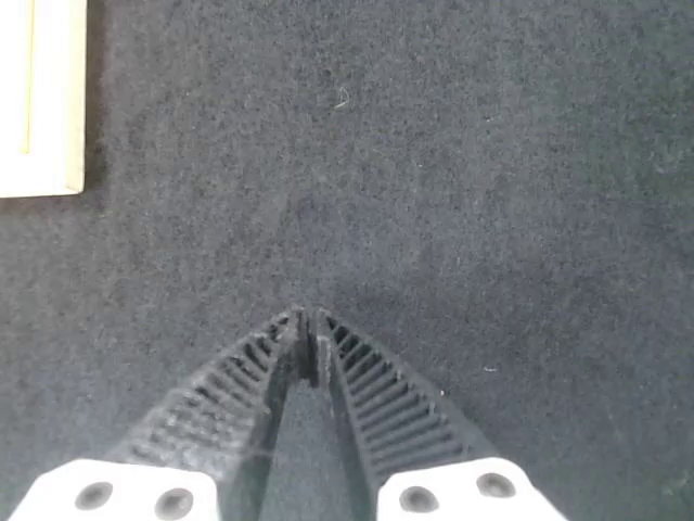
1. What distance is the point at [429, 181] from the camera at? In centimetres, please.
about 14.4 cm
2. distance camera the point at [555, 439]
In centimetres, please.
about 13.7 cm
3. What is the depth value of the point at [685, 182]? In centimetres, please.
about 13.9 cm
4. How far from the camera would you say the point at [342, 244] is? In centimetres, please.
about 14.3 cm
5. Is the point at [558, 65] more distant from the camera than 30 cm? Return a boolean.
false
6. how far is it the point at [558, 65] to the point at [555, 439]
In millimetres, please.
about 106 mm
